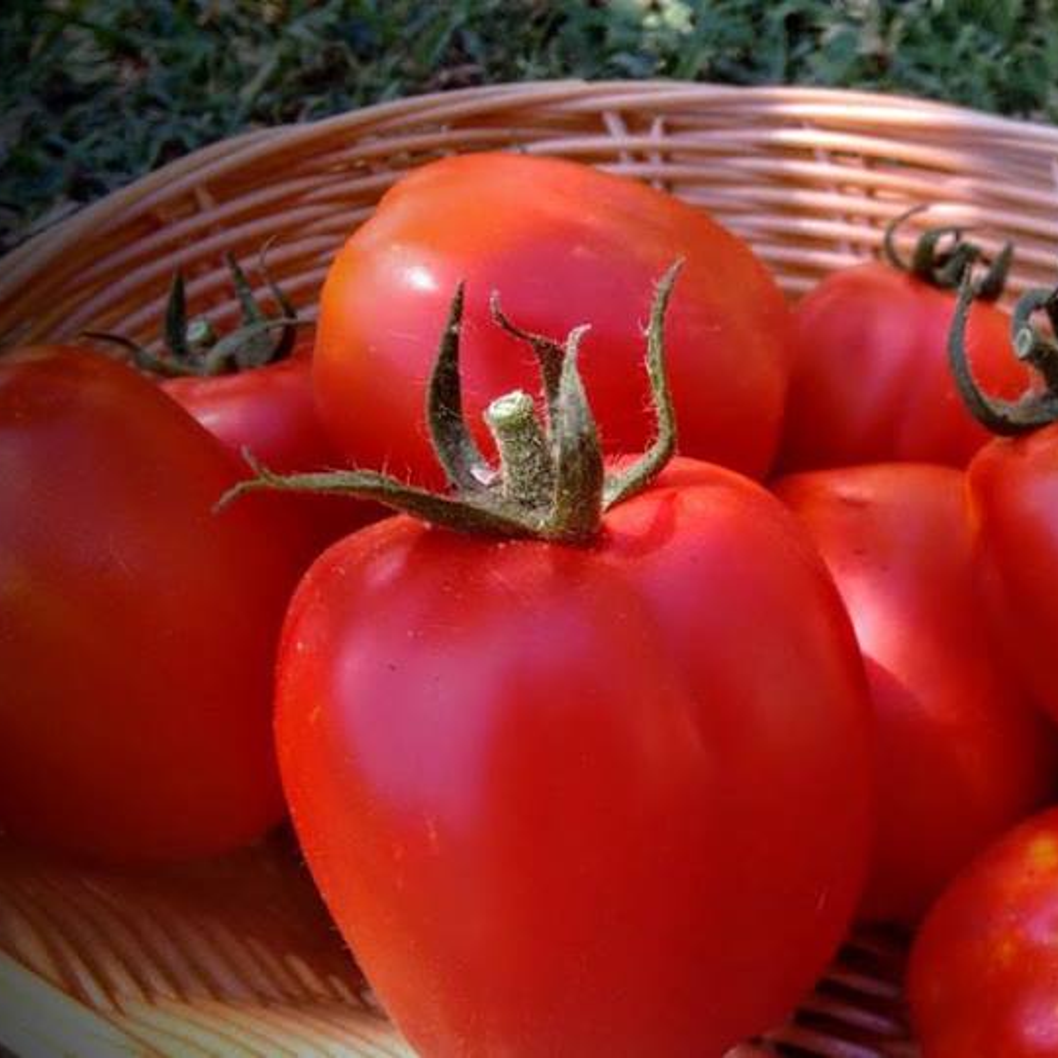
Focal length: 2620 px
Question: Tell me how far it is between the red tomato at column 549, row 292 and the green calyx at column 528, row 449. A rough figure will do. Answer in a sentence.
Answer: In the real scene, the red tomato at column 549, row 292 and the green calyx at column 528, row 449 are separated by 0.06 metres, point to point.

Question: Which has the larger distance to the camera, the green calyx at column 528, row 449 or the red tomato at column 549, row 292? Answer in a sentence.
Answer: Seen from the camera, of the green calyx at column 528, row 449 and the red tomato at column 549, row 292 the further one is the red tomato.

